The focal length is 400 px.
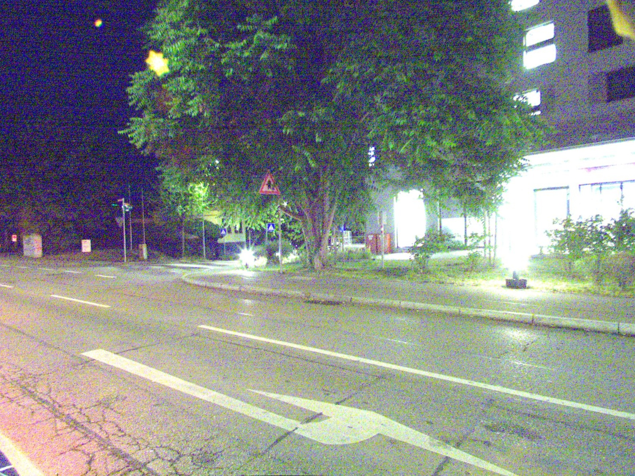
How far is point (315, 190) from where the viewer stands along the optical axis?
1262 cm

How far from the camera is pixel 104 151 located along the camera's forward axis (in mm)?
29673

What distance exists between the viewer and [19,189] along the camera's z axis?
25.4 m

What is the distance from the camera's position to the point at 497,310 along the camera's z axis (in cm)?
693

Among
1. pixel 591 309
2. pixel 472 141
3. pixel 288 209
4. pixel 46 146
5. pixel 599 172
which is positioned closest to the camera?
pixel 591 309

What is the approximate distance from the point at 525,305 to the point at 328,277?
533 cm

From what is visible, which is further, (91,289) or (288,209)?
(288,209)

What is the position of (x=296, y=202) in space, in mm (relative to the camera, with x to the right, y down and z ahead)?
(-752, -1205, 13841)

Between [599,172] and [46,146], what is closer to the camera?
[599,172]

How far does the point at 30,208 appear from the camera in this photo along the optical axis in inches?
1044

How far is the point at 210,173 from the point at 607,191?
1673cm

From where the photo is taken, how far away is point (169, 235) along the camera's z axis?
37719mm

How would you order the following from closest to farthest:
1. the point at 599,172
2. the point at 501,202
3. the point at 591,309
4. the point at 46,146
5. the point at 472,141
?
the point at 591,309 < the point at 501,202 < the point at 472,141 < the point at 599,172 < the point at 46,146

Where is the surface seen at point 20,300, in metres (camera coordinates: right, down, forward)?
(-7.06, 1.46, 8.89)

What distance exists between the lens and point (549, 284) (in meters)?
9.37

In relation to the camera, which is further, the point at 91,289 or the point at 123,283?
the point at 123,283

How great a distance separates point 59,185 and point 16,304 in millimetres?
26125

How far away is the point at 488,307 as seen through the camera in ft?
23.5

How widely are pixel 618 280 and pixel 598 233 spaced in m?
1.22

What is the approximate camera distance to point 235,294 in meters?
10.1

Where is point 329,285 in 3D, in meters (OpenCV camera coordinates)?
(0.28, 1.15, 9.91)

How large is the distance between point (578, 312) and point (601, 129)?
1475 centimetres

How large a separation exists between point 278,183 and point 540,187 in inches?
557
